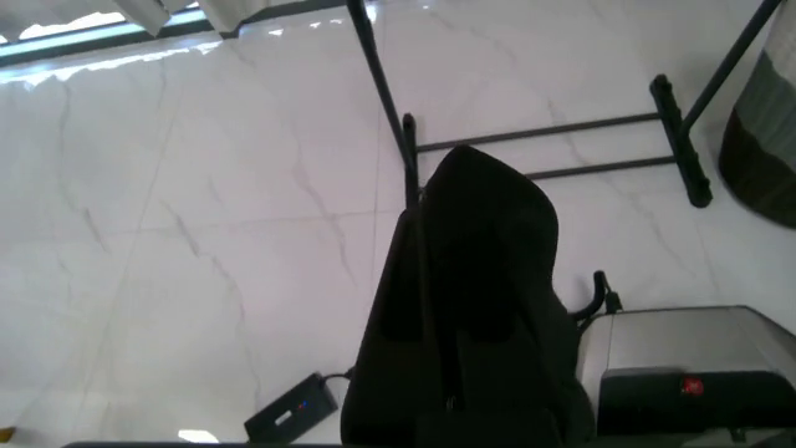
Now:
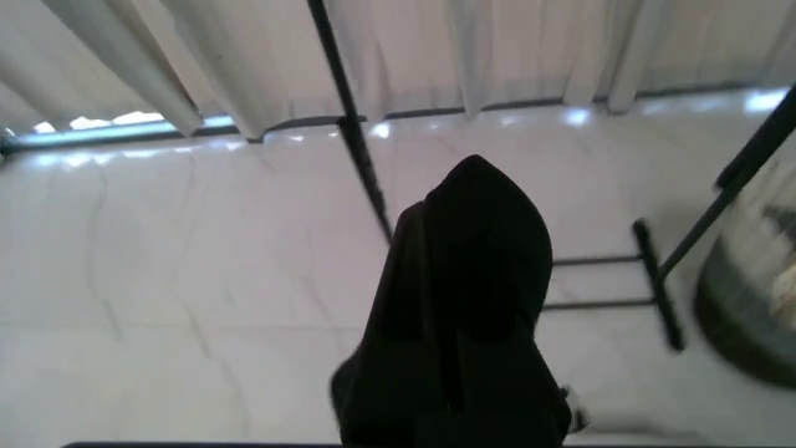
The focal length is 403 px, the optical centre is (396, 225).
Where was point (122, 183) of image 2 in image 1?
[89, 93]
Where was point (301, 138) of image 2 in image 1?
[281, 31]
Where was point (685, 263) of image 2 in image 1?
[710, 113]
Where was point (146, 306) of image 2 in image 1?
[127, 212]
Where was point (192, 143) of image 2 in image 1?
[160, 45]
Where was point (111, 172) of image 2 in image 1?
[74, 82]
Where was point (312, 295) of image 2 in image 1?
[304, 184]
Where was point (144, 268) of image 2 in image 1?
[122, 175]
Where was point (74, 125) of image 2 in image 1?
[27, 33]
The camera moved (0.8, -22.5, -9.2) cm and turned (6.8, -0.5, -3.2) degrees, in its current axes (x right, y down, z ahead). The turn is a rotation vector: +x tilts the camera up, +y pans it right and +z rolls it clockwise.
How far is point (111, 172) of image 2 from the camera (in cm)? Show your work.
Same point in image 1: (74, 82)
Lens distortion: small
With the camera's turn undone = (74, 82) rotated by (-6.8, 0.5, 3.2) degrees = (98, 118)
Disparity in y = 118 - 172 = -54 px
Pixels from centre = 118 - 225 = -107 px
Depth = (focal length * move down - pixels from centre * move ahead) / disparity = (403 * (-22.5) - (-107) * (-9.2)) / (-54) = (-9067.5 - 984.4) / (-54) = -10051.9 / (-54) = 186.1 cm
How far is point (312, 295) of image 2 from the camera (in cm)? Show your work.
Same point in image 1: (304, 184)
Lens distortion: small
With the camera's turn undone = (304, 184) rotated by (-6.8, 0.5, 3.2) degrees = (309, 227)
Disparity in y = 227 - 295 = -68 px
Pixels from centre = 227 - 225 = 2 px
Depth = (focal length * move down - pixels from centre * move ahead) / disparity = (403 * (-22.5) - 2 * (-9.2)) / (-68) = (-9067.5 - (-18.4)) / (-68) = -9049.1 / (-68) = 133.1 cm
